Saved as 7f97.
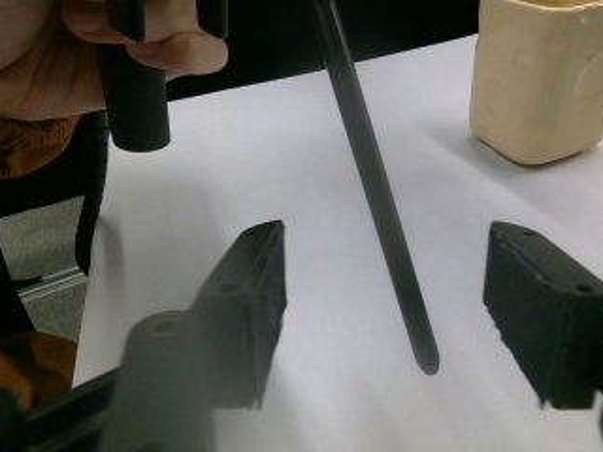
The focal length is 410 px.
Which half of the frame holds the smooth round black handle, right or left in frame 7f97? left
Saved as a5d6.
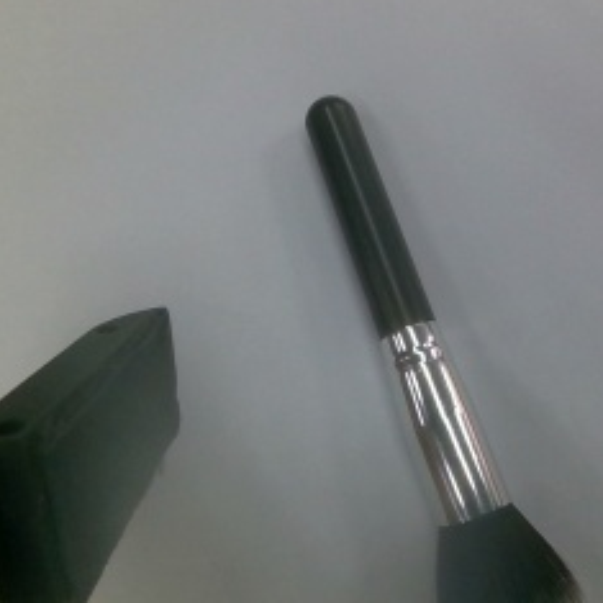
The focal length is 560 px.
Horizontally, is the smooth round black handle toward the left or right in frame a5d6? right
